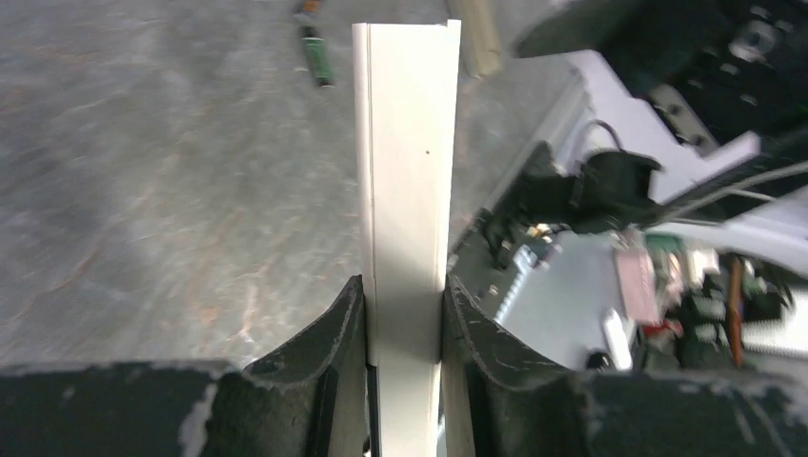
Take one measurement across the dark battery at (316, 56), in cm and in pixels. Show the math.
True size ≈ 4.3 cm
Edge pixels: (308, 26), (325, 86)
Size in pixels = √((325 − 308)² + (86 − 26)²) = 62 px
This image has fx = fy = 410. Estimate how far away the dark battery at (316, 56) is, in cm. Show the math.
Depth = focal length × true size ÷ size in pixels = 410 × 4.3 ÷ 62 = 28.4 cm
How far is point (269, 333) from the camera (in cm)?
28.3
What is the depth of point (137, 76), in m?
0.22
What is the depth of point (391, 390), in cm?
13.6
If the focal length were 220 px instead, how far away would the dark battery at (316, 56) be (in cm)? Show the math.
Depth = focal length × true size ÷ size in pixels = 220 × 4.3 ÷ 62 = 15.3 cm
